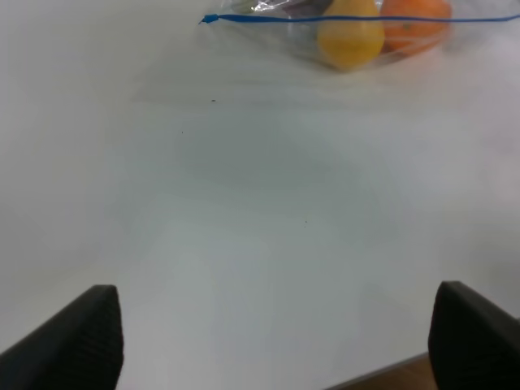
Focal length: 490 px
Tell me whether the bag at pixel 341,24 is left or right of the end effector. right
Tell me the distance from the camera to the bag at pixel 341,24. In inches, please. 18.4
